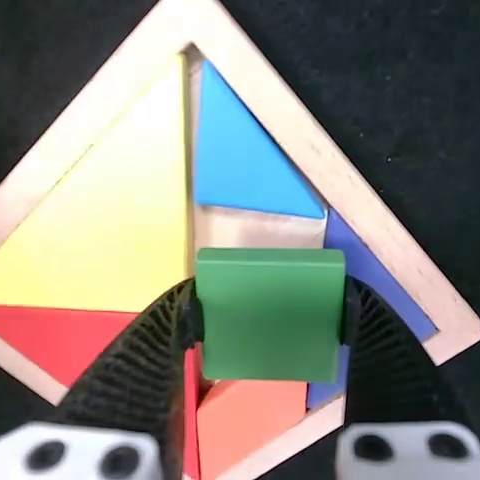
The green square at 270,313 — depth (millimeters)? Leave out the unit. 117
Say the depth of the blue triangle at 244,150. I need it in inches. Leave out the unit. 4.5
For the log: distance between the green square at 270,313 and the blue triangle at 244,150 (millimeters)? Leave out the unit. 42
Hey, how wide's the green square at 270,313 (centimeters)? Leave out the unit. 3.7
